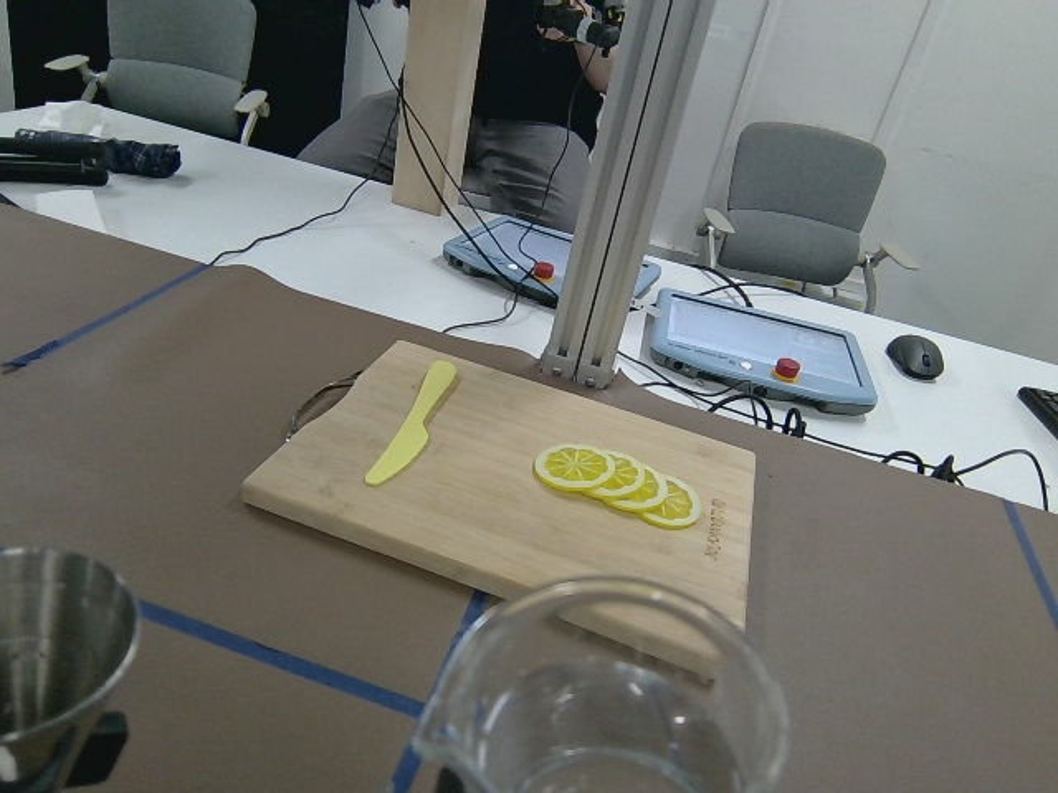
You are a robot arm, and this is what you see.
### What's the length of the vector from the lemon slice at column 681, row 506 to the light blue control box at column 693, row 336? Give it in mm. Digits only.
527

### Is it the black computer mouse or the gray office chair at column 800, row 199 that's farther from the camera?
gray office chair

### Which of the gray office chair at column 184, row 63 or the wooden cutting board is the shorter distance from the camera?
wooden cutting board

